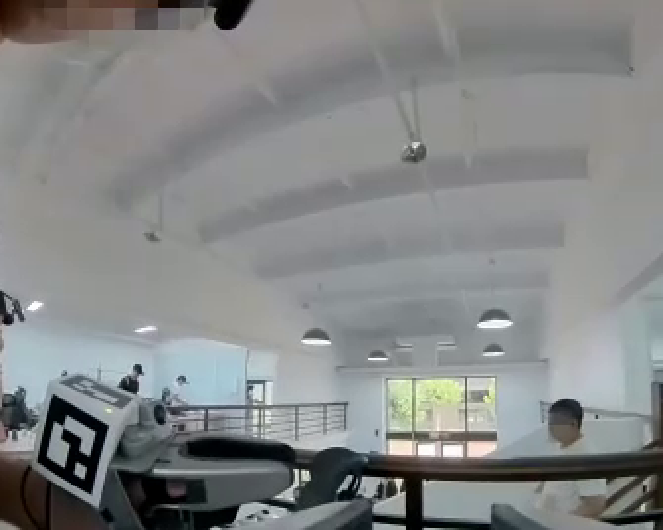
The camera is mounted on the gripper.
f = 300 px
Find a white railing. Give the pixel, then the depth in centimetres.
There isn't a white railing in this view.
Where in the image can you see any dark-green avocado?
I can't tell, because I don't see any dark-green avocado.
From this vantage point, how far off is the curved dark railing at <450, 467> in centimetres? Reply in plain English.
Measured from the camera, the curved dark railing at <450, 467> is 73 cm away.
